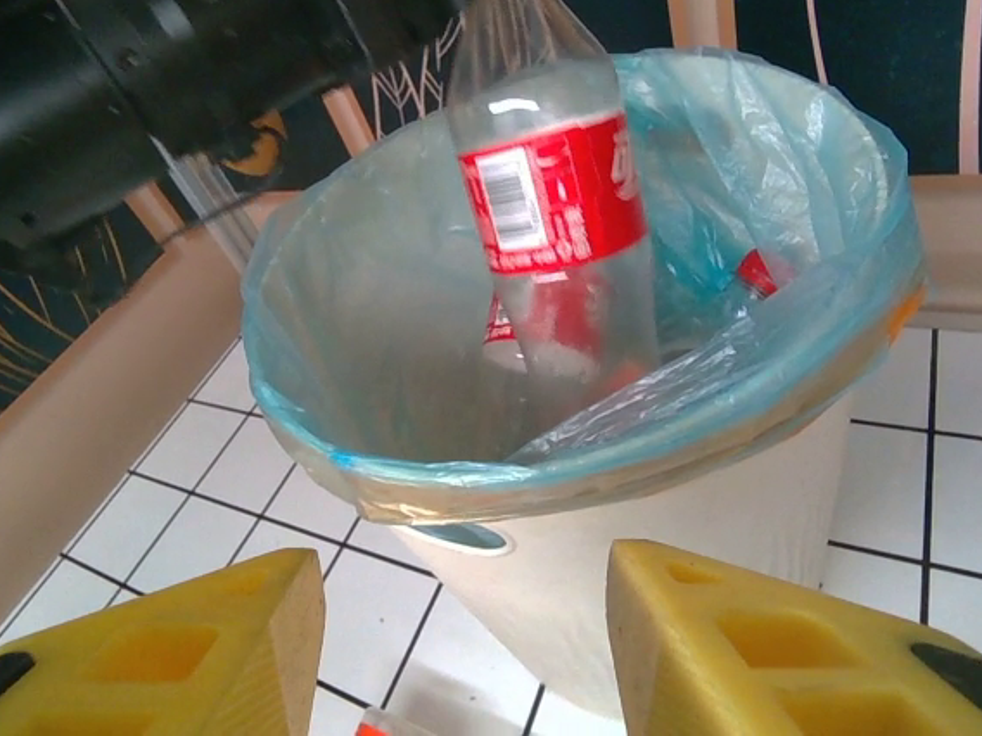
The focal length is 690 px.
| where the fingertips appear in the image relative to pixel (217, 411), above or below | below |
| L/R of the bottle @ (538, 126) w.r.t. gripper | right |
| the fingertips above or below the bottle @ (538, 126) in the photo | below |
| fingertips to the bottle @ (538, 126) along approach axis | 16.1 cm |
